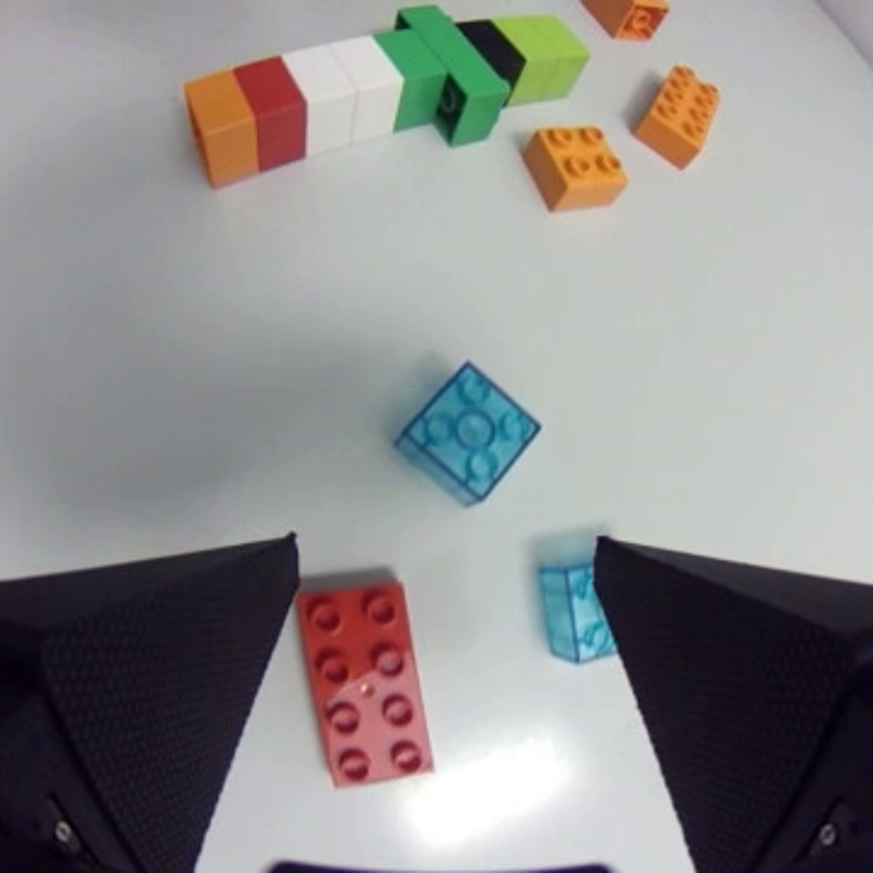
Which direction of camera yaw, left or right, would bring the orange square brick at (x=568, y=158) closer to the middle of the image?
Right.
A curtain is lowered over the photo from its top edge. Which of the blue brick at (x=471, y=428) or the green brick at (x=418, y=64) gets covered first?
The green brick.
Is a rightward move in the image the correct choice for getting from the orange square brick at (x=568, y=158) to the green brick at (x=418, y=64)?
No.
